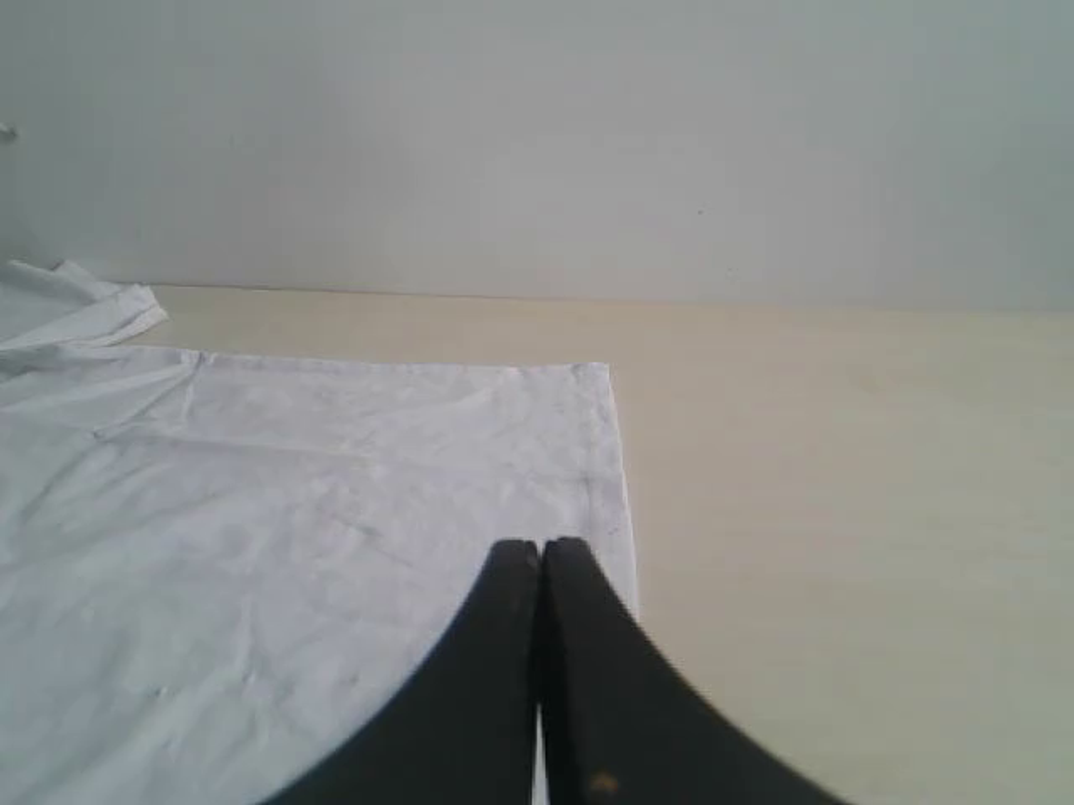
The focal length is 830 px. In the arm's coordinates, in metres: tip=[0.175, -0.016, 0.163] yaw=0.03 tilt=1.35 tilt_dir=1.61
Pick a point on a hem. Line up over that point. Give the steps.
Hem: at (603, 440)
Going straight down, the gripper lands: below the picture
Offset right in the picture ≈ 0.046 m
Offset up in the picture ≈ 0.319 m
Picture right, in the arm's axes = (cos(yaw), sin(yaw)) = (cos(0.03), sin(0.03)) = (1.000, 0.030)
Picture up, in the arm's axes = (-sin(yaw), cos(yaw)) = (-0.030, 1.000)
Move = offset right × picture right + offset up × picture up = 0.046 × (1.000, 0.030) + 0.319 × (-0.030, 1.000) = (0.036, 0.320) m
Goal = tip + move = (0.175, -0.016) + (0.036, 0.320) = (0.211, 0.304) m
Length of the move = √(0.036² + 0.320²) = 0.322 m
Lined up to begin with (within 0.02 m)? 0.322 ≥ 0.02, so no
